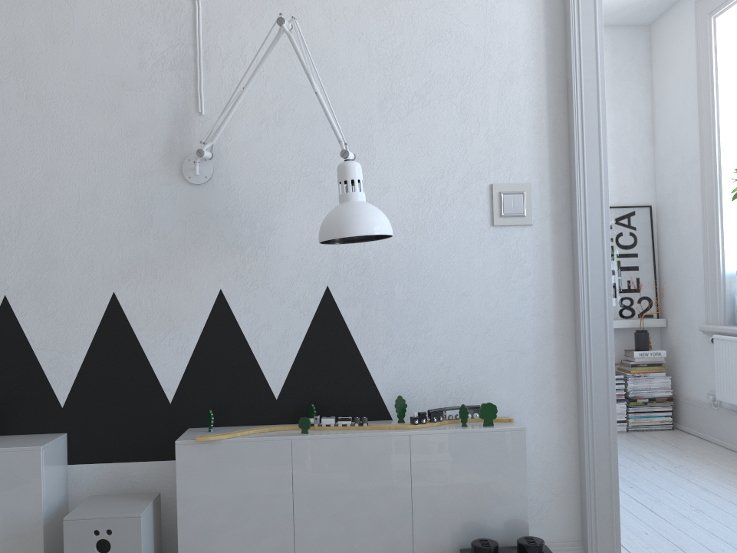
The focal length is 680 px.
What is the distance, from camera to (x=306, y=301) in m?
2.05

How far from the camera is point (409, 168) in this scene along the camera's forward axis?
208 centimetres

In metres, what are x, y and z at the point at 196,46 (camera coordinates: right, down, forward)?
(-0.52, -0.69, 2.05)

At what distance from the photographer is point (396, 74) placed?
2.08 meters

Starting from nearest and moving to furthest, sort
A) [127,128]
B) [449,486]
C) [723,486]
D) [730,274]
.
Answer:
1. [449,486]
2. [127,128]
3. [723,486]
4. [730,274]

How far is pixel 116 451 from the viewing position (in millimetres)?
2008

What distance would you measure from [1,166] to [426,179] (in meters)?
1.26

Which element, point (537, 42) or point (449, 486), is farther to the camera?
point (537, 42)

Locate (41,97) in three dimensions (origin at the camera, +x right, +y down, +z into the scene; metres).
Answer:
(-0.97, -0.53, 2.02)

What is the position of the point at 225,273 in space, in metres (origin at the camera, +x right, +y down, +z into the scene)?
(-0.43, -0.01, 2.04)

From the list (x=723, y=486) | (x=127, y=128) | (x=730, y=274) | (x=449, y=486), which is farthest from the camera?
(x=730, y=274)

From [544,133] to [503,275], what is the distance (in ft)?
1.50

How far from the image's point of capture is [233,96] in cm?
205

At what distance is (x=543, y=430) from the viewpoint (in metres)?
2.08

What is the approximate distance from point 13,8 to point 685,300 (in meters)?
4.25

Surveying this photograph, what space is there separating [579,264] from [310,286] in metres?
0.81

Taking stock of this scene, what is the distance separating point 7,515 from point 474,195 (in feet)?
5.22

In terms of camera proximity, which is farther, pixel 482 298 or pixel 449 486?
pixel 482 298

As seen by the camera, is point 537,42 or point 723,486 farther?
point 723,486

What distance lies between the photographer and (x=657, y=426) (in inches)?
185

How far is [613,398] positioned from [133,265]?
1.49m

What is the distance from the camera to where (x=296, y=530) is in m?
1.86

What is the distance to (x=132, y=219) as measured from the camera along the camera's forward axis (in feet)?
6.65
